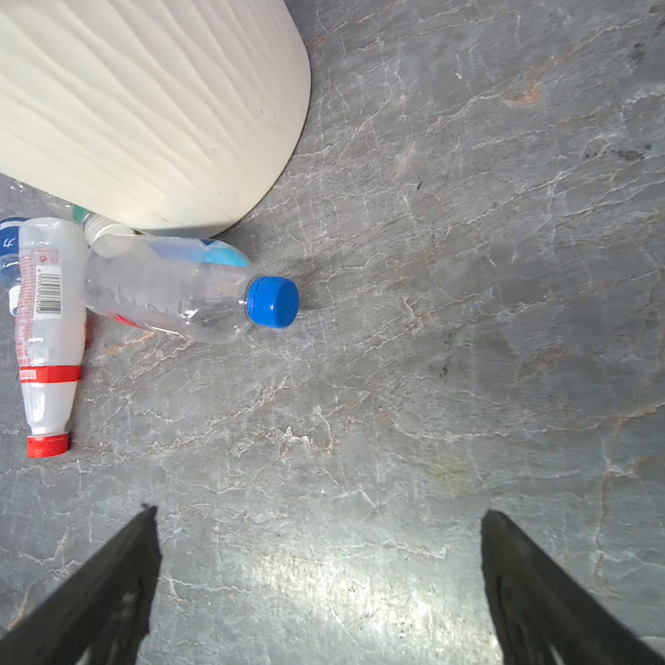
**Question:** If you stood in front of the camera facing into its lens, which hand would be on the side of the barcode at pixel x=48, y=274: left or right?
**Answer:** Right

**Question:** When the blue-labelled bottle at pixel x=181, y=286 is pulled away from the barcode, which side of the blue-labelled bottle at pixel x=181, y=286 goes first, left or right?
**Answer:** Right

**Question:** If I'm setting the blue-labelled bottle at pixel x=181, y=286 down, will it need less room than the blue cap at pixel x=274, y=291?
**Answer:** No

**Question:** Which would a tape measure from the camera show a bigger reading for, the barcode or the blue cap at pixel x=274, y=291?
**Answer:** The barcode

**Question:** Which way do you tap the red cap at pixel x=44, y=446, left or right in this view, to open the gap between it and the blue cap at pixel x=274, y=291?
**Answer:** Left

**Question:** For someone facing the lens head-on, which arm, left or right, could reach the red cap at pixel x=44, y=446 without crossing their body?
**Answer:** Right

